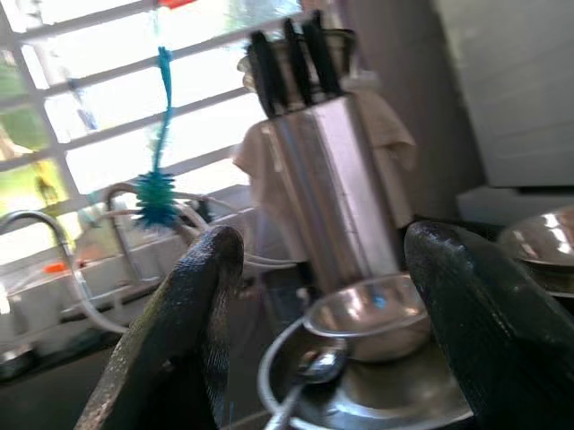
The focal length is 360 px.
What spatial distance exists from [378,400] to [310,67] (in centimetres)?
35.9

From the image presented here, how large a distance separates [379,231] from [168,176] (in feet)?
0.994

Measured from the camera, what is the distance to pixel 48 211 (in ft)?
2.123

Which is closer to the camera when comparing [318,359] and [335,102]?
[318,359]

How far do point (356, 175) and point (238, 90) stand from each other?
0.394 meters

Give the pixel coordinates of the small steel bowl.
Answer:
(373, 315)

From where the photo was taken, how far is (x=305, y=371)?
27.8cm

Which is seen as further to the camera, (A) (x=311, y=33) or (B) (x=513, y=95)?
(B) (x=513, y=95)

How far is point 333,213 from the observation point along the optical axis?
0.390m

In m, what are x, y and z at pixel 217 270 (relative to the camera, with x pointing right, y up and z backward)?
(-0.014, -0.012, -0.074)

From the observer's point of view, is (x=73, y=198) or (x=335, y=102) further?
(x=73, y=198)

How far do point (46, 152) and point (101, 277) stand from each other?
25.1 cm

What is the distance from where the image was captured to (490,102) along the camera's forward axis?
1.739ft

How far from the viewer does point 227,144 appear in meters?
0.699

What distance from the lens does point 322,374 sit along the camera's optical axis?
0.275 metres

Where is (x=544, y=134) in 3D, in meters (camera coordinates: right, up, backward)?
(0.336, 0.099, -0.462)

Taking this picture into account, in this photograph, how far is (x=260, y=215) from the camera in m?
0.652

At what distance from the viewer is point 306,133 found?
1.257 ft
